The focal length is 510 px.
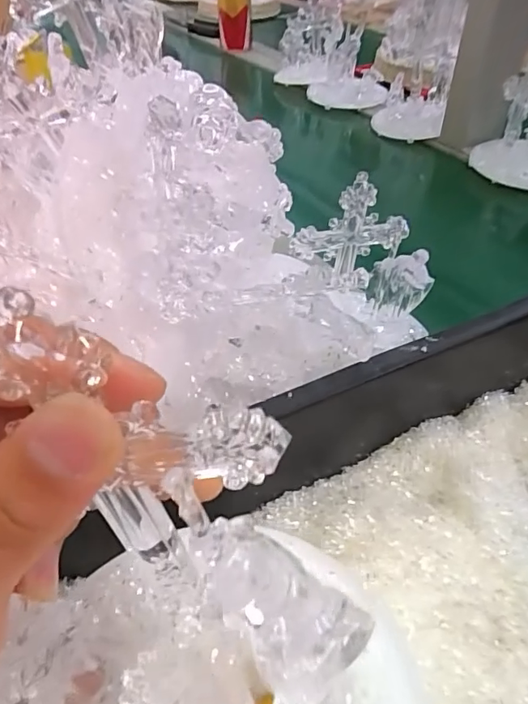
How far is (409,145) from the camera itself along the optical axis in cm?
71.3

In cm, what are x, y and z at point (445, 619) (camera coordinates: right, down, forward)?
(8.5, 12.5, 23.8)

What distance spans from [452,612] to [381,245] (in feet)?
0.77

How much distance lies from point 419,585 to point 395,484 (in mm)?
66

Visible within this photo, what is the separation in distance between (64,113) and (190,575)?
21.6 cm

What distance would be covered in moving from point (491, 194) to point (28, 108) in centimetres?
56.8

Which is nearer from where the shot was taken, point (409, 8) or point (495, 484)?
point (495, 484)

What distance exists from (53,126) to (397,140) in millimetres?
592

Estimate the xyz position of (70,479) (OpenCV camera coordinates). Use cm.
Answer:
(-3.9, 2.6, 10.2)

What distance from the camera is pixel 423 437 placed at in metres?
0.30

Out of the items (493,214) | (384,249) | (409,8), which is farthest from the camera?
(409,8)

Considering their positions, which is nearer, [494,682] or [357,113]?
[494,682]

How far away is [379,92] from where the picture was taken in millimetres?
807

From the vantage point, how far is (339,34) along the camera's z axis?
794mm

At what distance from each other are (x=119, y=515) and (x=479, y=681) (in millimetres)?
189

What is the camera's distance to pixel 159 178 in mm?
251

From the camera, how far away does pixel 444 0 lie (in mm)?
875

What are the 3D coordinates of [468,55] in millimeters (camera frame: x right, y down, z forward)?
(236, -342, 583)

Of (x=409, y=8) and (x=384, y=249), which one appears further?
(x=409, y=8)

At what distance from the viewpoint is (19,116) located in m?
0.24

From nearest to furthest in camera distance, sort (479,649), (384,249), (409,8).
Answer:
(479,649), (384,249), (409,8)

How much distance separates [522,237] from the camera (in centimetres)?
65.8

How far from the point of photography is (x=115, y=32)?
39.2 centimetres
